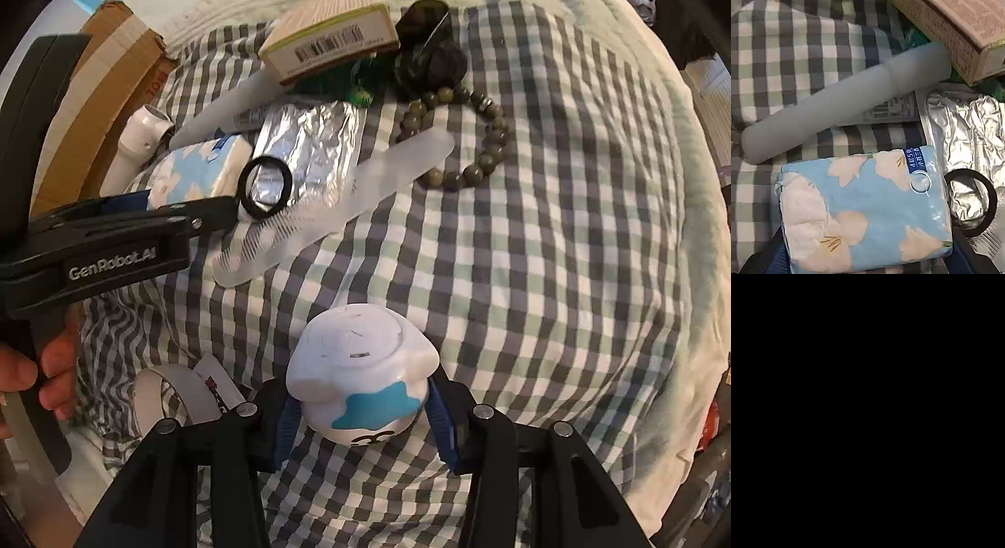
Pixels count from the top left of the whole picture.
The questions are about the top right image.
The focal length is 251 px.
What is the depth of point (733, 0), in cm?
13.4
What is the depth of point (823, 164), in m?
0.103
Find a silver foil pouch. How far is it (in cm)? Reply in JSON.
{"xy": [972, 139], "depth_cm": 13.9}
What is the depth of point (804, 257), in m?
0.093
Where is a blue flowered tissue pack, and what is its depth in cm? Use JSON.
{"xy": [864, 210], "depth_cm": 9.7}
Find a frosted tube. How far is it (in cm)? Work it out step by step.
Location: (846, 103)
Edge pixels: (835, 83), (851, 117)
Span in the image = sqrt((851 - 835)^2 + (117 - 83)^2) = 38 px
True span: about 2.0 cm
Distance = focal length * true span / span in the image = 251 * 2.0 / 38 = 13.2 cm
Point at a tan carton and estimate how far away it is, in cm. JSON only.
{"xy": [972, 9], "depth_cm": 10.3}
